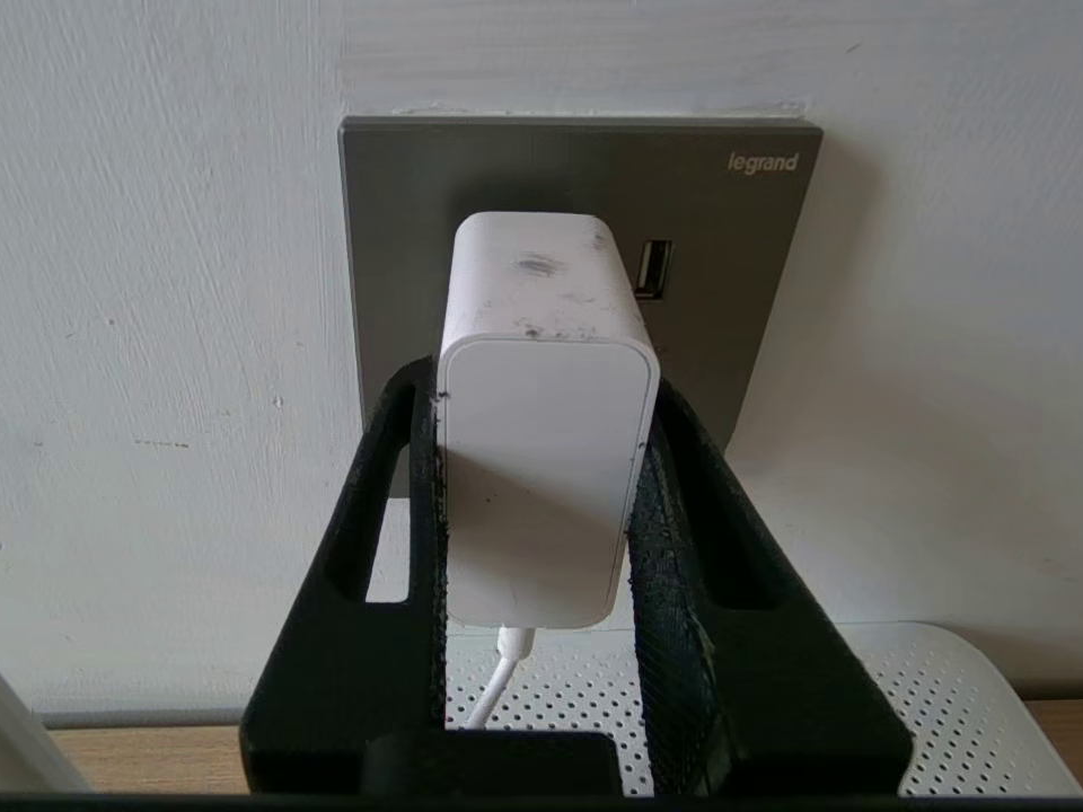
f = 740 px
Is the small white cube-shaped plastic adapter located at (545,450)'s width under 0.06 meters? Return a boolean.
true
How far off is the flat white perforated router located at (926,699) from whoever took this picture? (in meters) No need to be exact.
It's about 0.20 meters away.
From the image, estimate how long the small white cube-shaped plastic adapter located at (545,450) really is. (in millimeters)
Approximately 70 millimeters.
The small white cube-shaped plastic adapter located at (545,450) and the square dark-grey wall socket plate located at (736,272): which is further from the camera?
The square dark-grey wall socket plate is the farther one.
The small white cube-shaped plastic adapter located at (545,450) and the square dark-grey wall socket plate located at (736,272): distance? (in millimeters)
The distance is about 67 millimeters.
